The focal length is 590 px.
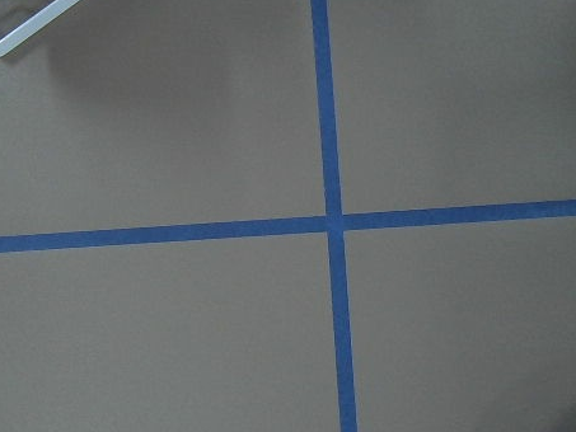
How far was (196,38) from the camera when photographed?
1.239ft

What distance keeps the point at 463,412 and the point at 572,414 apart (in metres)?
0.065

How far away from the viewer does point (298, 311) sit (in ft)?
1.195

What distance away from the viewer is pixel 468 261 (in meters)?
0.368

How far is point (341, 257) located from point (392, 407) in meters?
0.096

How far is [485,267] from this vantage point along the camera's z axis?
1.205ft

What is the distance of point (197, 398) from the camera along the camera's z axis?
359 millimetres

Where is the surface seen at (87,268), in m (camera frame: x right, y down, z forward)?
(-0.126, 0.033, 0.365)

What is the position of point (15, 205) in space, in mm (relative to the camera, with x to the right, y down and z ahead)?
(-173, -7, 368)

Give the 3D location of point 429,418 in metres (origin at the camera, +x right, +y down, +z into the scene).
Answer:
(0.085, 0.123, 0.360)

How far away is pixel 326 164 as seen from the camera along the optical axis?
1.220 ft

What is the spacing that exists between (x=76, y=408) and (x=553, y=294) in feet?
0.985

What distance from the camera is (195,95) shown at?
0.375 meters

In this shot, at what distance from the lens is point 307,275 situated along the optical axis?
366mm

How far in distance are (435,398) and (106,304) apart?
0.690 feet

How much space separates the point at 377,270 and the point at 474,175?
0.083 metres

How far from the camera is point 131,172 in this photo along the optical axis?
14.58 inches

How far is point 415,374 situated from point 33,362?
23.6 centimetres
